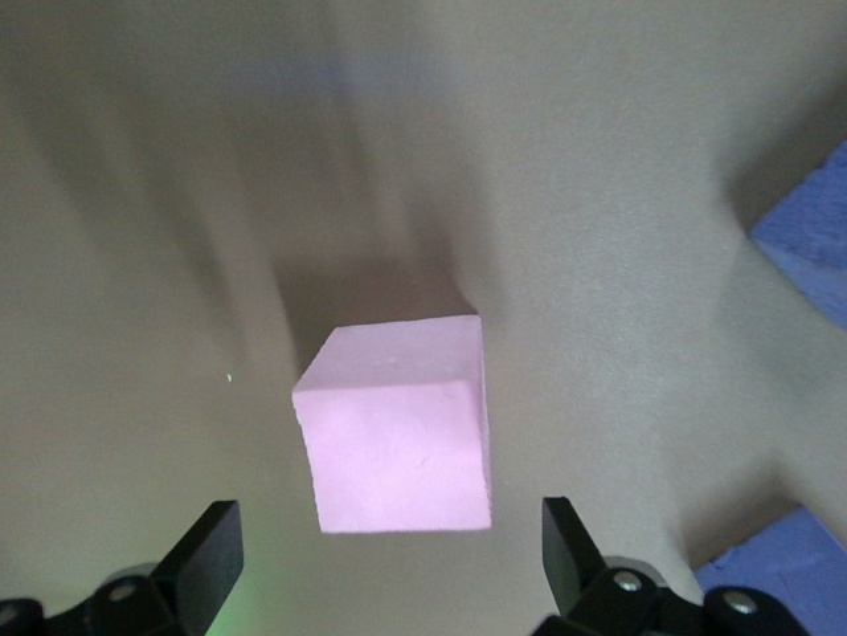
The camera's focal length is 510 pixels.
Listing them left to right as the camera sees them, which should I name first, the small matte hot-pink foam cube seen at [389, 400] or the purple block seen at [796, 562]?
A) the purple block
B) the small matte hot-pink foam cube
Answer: B
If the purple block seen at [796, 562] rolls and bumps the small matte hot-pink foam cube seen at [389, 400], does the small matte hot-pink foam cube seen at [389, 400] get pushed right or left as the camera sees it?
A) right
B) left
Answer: B
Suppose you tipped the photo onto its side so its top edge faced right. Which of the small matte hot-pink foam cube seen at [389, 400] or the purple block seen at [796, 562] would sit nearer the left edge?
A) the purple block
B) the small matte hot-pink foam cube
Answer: A
